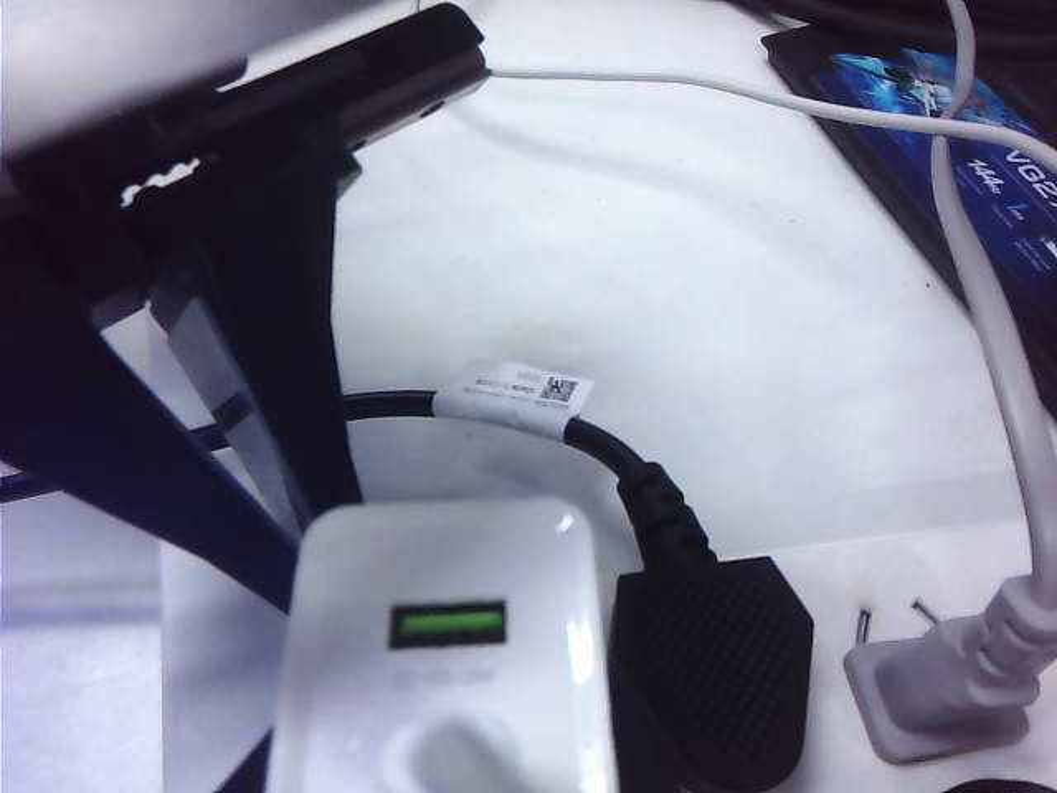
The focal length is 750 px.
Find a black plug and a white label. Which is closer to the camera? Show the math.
Black plug: at (710, 640), depth ~ 13.2 cm
White label: at (497, 392), depth ~ 18.4 cm
Compare the depths: 13.2 < 18.4
Closer: black plug
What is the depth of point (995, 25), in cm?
27.6
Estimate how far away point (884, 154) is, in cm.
24.8
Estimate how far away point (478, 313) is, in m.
0.227
